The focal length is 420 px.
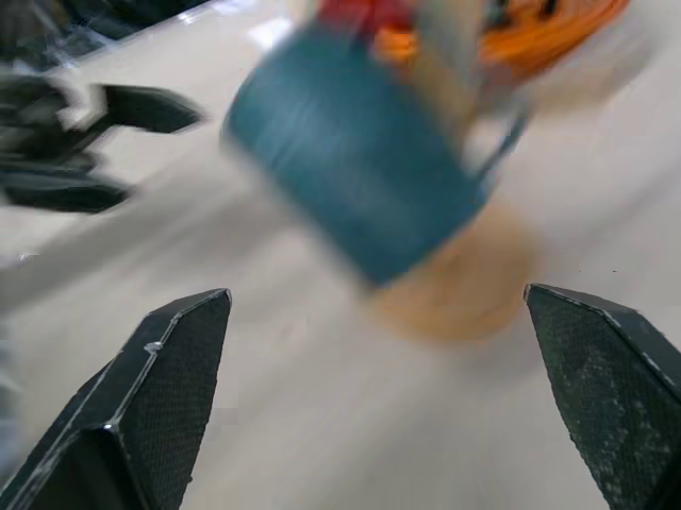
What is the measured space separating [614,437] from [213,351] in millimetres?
76

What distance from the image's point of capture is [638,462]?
6.4cm

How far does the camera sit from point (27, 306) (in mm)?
316

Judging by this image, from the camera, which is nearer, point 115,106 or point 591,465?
point 591,465

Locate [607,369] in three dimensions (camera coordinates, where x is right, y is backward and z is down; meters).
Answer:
(0.047, -0.071, 0.020)

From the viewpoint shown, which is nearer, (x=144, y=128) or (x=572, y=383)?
(x=572, y=383)

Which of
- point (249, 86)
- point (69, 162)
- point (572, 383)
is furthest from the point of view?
point (69, 162)

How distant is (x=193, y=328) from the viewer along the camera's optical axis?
0.080 m

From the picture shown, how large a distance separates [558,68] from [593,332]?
34.3cm

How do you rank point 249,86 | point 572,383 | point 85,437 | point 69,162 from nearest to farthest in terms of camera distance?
1. point 85,437
2. point 572,383
3. point 249,86
4. point 69,162

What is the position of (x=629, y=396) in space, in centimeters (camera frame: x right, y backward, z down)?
(4.7, -6.6, 2.3)

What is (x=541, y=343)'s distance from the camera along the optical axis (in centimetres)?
9.5

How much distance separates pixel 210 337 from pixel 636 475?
3.11 inches

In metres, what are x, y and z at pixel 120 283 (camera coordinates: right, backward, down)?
(-0.159, -0.309, 0.021)

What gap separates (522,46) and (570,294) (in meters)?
0.272

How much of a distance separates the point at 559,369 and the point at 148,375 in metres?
0.079

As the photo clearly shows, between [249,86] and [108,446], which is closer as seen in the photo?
[108,446]

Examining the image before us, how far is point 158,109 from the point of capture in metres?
0.264

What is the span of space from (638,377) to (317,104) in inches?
4.80

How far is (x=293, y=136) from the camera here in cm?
14.8

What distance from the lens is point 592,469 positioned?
75 millimetres

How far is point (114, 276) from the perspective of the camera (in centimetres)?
31.4

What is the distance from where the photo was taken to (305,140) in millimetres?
147
